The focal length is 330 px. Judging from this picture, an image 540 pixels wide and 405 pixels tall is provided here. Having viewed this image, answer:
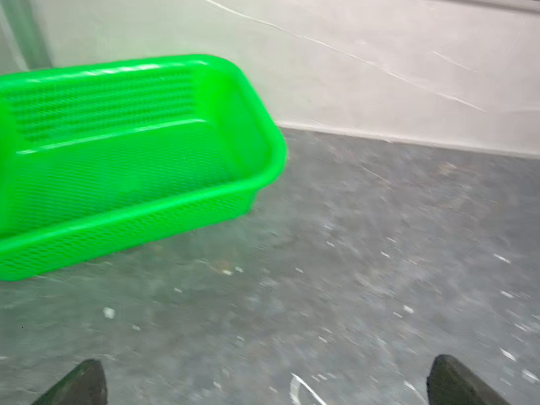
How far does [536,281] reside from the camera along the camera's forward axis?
0.43 metres

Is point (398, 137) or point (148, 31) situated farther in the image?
point (398, 137)

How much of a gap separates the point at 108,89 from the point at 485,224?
1.844 feet

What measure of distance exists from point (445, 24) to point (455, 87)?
10.7 centimetres

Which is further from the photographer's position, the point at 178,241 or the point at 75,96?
the point at 75,96

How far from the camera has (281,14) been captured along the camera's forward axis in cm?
46.5

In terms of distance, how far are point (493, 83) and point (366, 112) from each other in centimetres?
20.1

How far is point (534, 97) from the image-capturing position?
1.801 ft

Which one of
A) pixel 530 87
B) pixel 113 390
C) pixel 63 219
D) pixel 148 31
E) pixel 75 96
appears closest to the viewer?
pixel 113 390

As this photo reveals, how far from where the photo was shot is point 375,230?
45.1 centimetres

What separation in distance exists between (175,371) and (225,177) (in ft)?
0.78

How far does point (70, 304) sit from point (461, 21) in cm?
60.0

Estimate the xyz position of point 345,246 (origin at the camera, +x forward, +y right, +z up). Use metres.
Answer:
(0.429, 0.098, -0.053)

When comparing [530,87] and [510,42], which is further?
[530,87]

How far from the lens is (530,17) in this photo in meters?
0.46

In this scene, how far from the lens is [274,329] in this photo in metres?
0.35

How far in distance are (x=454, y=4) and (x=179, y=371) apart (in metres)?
0.55

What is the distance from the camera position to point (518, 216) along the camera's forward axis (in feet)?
1.64

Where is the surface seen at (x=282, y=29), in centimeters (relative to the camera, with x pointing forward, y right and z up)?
(48.0, 1.9, 23.7)

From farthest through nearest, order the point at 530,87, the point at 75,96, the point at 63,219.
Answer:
1. the point at 530,87
2. the point at 75,96
3. the point at 63,219

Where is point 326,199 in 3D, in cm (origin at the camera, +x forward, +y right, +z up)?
(47.5, 8.0, 0.6)

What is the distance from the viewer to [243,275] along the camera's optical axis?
0.39m

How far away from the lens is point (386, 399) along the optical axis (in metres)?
0.33
